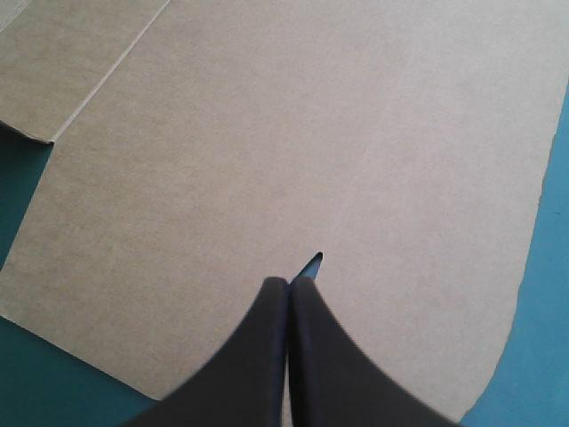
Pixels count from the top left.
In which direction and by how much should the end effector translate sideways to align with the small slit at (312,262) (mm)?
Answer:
14 millimetres right
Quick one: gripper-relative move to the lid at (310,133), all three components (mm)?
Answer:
15 millimetres right / 12 millimetres up / 163 millimetres forward
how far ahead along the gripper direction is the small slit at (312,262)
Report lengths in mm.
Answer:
103 millimetres
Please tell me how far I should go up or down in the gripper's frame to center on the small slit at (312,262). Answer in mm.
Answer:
45 millimetres down
